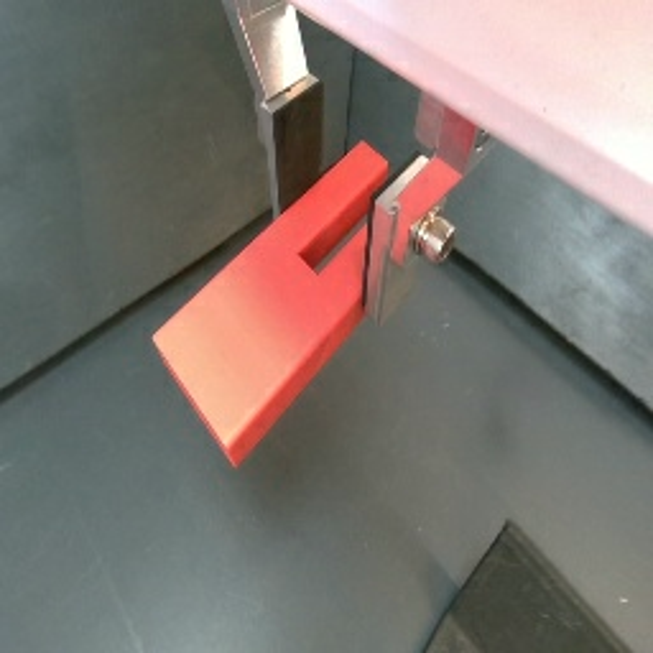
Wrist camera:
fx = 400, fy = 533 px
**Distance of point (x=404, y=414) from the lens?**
The camera is 223 millimeters from point (x=404, y=414).

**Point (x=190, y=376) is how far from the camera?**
The camera is 119 millimeters from point (x=190, y=376).

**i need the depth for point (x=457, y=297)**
Somewhere near 269 millimeters.

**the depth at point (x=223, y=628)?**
It's about 168 millimeters away.

